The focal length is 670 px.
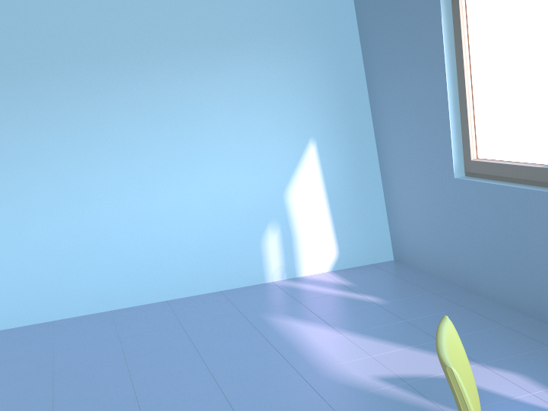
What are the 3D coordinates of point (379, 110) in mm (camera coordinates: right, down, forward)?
(783, -706, 5011)

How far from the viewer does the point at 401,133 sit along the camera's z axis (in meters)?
4.75

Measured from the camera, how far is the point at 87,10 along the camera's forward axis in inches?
179

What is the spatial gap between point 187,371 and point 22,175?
186cm

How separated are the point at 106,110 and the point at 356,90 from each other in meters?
1.87

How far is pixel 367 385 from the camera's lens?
10.2 feet

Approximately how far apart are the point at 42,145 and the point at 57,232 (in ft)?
1.96

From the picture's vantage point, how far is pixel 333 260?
5.06 meters

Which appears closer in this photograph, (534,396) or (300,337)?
(534,396)

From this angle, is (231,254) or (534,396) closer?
(534,396)

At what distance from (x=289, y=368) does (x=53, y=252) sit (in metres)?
1.99

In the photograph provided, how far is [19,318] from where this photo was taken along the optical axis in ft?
14.8

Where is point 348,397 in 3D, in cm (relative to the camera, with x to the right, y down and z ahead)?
(33, 85, 302)

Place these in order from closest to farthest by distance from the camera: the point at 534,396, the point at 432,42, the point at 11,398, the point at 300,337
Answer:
1. the point at 534,396
2. the point at 11,398
3. the point at 300,337
4. the point at 432,42

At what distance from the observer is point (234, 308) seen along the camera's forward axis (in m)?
4.43

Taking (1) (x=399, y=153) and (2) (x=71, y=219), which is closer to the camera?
(2) (x=71, y=219)

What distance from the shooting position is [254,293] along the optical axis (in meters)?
4.72

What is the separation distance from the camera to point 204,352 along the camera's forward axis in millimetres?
3718

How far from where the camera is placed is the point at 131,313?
457 cm

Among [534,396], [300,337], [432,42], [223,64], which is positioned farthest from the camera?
[223,64]

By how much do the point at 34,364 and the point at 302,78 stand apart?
2.69 meters

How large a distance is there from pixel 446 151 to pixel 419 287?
91 centimetres

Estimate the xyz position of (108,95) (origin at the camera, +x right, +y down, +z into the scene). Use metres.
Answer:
(-1.14, -0.76, 4.57)
